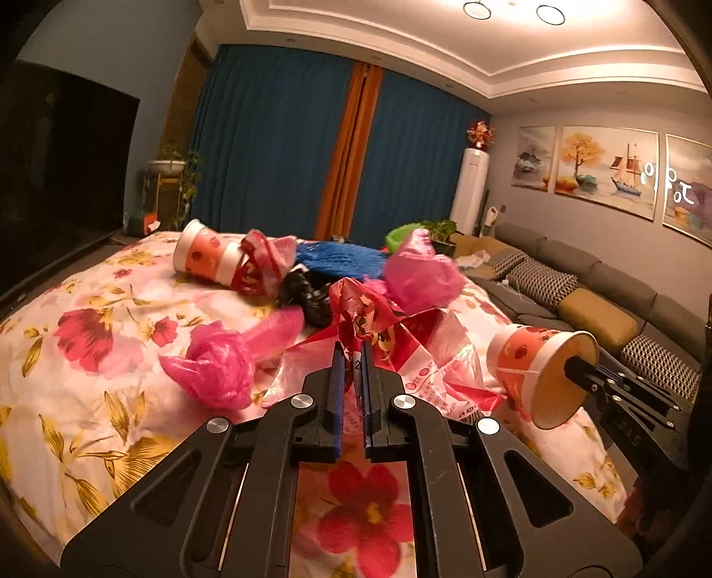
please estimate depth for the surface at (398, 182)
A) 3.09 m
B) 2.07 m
A)
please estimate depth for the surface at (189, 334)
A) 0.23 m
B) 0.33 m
A)
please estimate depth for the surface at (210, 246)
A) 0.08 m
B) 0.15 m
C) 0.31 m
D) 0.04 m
C)
